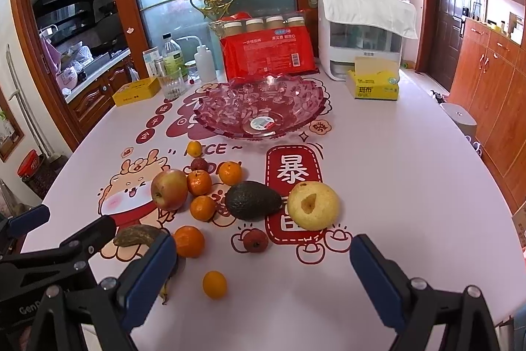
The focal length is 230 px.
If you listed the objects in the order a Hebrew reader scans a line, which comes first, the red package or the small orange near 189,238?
The red package
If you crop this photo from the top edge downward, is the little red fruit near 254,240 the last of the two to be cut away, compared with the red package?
Yes
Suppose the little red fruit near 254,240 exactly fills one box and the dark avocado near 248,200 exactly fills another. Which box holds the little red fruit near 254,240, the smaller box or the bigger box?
The smaller box
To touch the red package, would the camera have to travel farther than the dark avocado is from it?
Yes
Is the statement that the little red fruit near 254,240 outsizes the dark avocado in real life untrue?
Yes
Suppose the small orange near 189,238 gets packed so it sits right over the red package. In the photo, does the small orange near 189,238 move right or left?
Right
